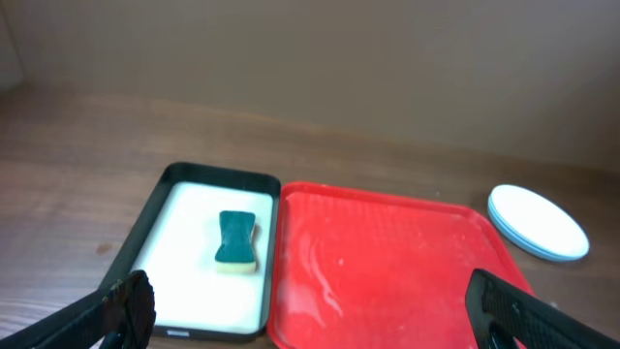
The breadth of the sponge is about 4.4 cm.
